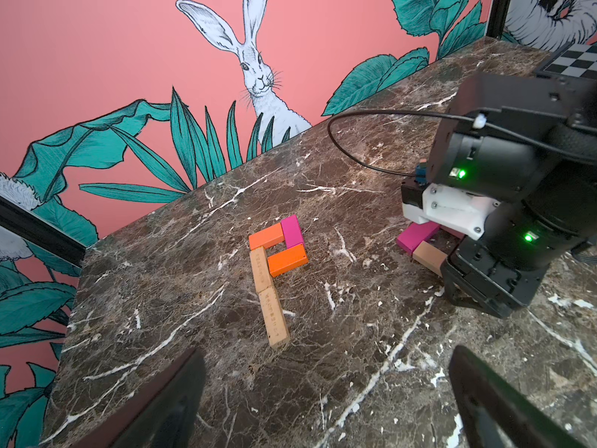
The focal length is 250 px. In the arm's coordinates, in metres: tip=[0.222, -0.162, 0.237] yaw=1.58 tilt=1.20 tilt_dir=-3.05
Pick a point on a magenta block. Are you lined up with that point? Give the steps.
Magenta block: at (292, 232)
Where the gripper would land if lowered straight down: (372, 419)
Offset right in the picture: about -0.100 m
Offset up in the picture: about 0.236 m
Picture right, in the arm's axes = (cos(yaw), sin(yaw)) = (cos(1.58), sin(1.58)) = (-0.009, 1.000)
Picture up, in the arm's axes = (-sin(yaw), cos(yaw)) = (-1.000, -0.009)
Move = offset right * picture right + offset up * picture up = -0.100 * (-0.009, 1.000) + 0.236 * (-1.000, -0.009) = (-0.235, -0.102) m
New position = tip + move = (0.222, -0.162) + (-0.235, -0.102) = (-0.013, -0.264) m
Length of the move = sqrt((-0.235)^2 + (-0.102)^2) = 0.256 m
Lined up (within 0.02 m)? 0.256 >= 0.02, so no
